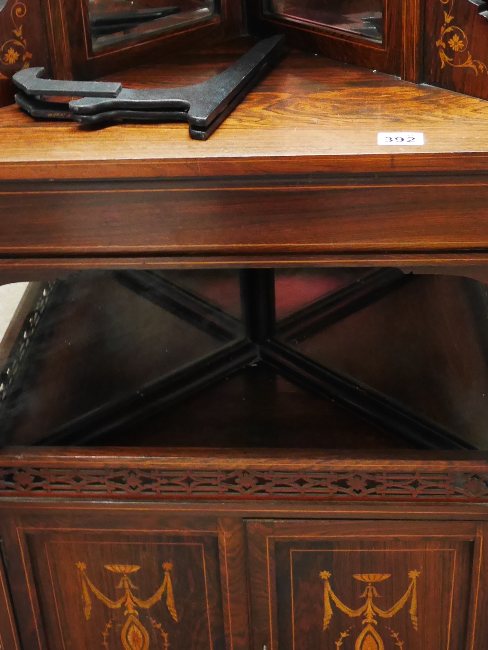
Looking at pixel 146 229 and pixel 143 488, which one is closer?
pixel 146 229

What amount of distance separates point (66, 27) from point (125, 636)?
2.69 feet

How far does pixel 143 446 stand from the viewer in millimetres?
1410

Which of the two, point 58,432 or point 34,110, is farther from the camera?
point 58,432

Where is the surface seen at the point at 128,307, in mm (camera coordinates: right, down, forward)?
(-168, -27, 1572)

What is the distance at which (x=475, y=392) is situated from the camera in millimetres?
1427

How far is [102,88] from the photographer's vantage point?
3.90ft

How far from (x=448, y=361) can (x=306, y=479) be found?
278 millimetres

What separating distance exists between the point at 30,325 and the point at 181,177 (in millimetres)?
472

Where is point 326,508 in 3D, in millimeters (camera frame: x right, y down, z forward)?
(102, 226, 1362)

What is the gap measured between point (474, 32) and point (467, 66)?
0.13 feet

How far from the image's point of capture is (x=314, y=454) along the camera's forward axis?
135cm

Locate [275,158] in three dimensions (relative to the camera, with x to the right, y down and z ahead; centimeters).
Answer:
(3, -17, 109)

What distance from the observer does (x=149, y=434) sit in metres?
1.48

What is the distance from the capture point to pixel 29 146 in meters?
1.14

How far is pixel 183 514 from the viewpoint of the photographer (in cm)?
138

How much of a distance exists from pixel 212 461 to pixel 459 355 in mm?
374

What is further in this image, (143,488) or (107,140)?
(143,488)

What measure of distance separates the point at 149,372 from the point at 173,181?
0.48 m

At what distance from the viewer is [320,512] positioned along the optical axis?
1366 mm

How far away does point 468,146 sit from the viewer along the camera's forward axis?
1093mm
